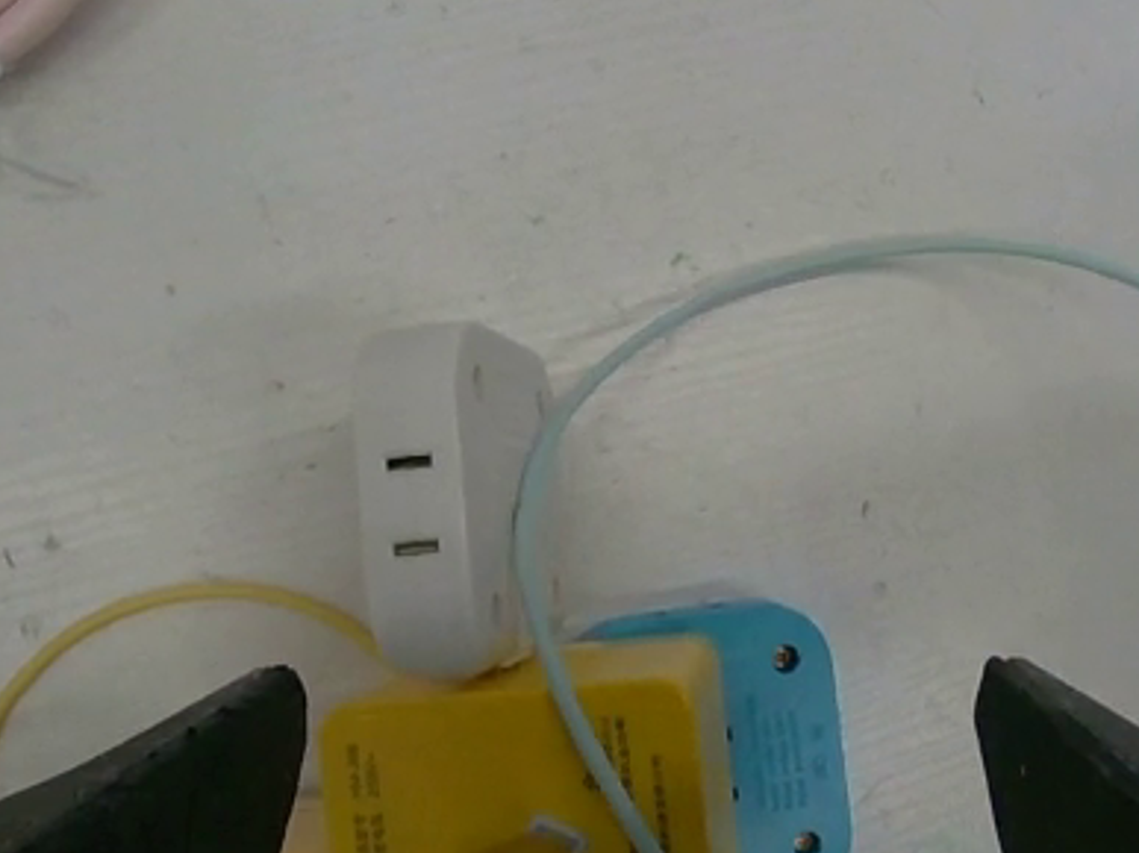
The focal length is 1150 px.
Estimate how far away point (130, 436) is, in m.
0.226
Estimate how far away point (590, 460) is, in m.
0.249
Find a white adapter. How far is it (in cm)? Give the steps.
Location: (448, 392)
Edge pixels: (451, 325), (451, 680)
Apparent size = 680 − 325 = 355 px
Real size ≈ 5.4 cm
Depth = focal length × real size ÷ apparent size = 1150 × 5.4 ÷ 355 = 17.5 cm
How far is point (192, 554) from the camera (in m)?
0.228
